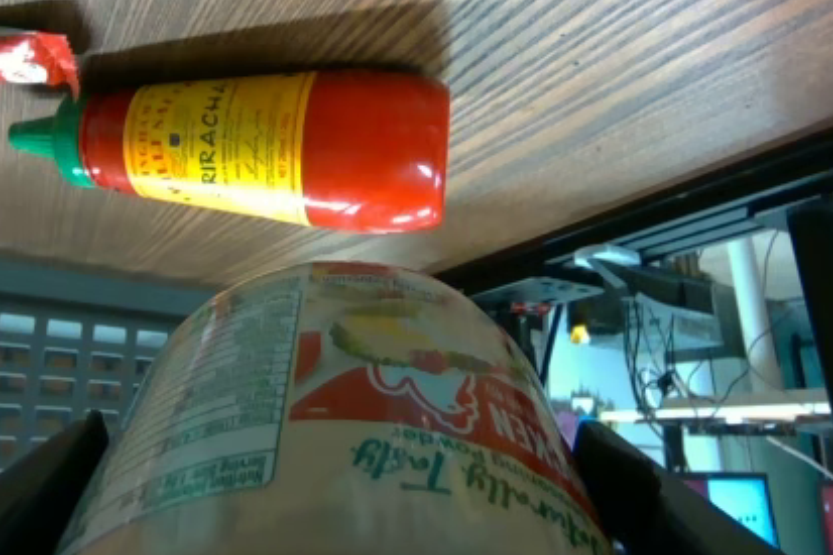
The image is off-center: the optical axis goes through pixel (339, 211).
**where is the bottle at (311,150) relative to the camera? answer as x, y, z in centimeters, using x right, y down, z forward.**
(-0.9, -2.1, 22.8)

